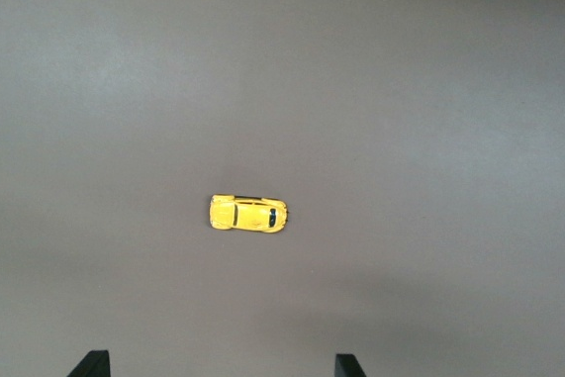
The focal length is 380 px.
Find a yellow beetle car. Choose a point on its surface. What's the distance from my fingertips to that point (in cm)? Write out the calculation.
Where the fingertips would meet: at (225, 361), depth ≈ 16.4 cm
Yellow beetle car: at (262, 215), depth ≈ 51.3 cm
Ahead = object depth - fingertip depth = 51.3 - 16.4 = 34.9 cm
Right of the fingertips ≈ 2.7 cm
Down from the fingertips ≈ -6.9 cm
Total distance = √(ahead² + right² + down²) = √(34.9² + 2.7² + (-6.9)²) = 35.7 cm
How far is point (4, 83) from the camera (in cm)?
52.5
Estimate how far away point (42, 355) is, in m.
0.594
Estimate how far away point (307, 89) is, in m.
0.515
